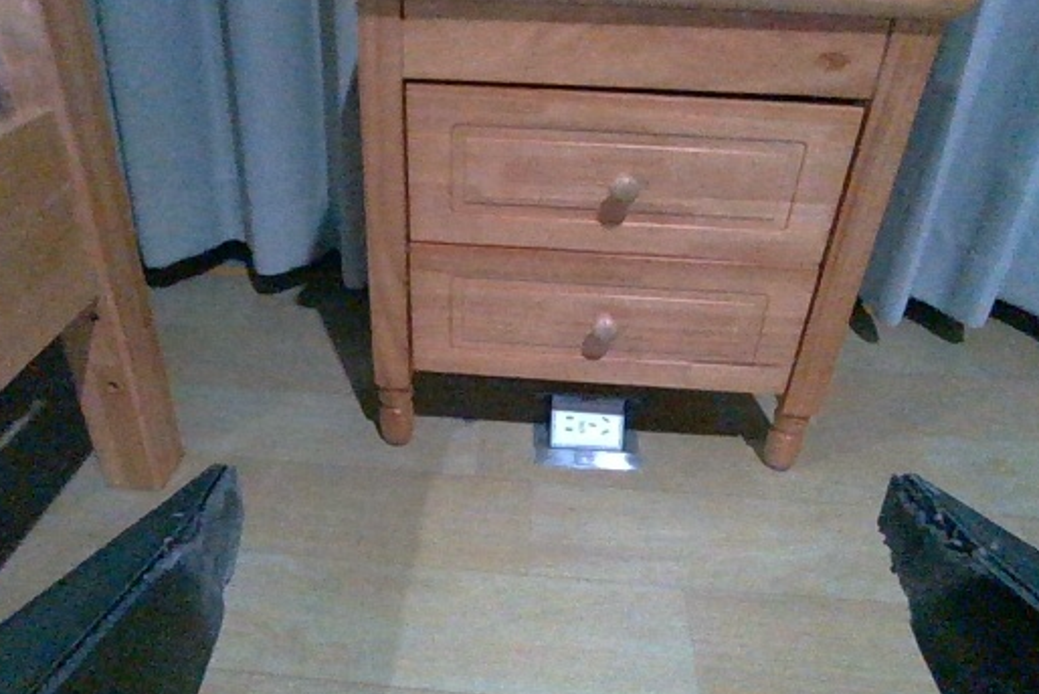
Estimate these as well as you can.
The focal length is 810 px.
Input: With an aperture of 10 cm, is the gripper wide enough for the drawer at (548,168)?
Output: no
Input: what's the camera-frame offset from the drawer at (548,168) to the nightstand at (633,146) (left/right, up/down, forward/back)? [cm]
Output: 6.8 to the right; 1.5 up; 1.7 back
